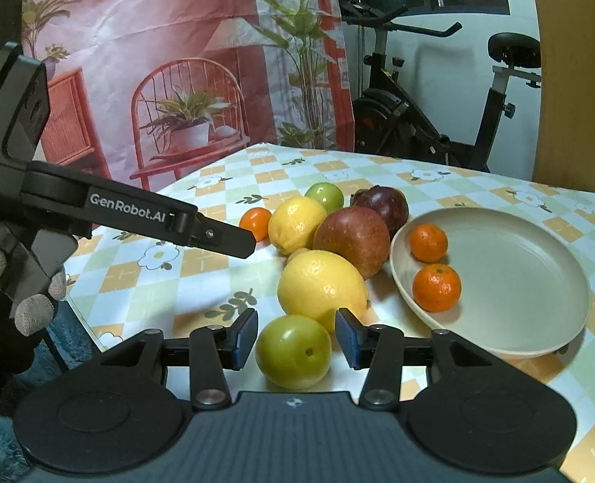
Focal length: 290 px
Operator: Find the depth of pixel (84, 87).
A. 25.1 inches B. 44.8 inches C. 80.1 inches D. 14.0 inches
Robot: A
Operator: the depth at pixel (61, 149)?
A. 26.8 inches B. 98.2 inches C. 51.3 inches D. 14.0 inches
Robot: A
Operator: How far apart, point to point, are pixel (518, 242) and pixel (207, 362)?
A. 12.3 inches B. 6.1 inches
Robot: A
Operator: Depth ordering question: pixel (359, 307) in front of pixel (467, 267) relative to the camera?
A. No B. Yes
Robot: B
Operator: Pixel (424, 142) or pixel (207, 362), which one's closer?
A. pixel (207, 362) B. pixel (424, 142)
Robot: A
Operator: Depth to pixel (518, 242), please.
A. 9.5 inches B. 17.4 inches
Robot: A
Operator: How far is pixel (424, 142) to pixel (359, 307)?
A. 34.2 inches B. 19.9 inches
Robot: A
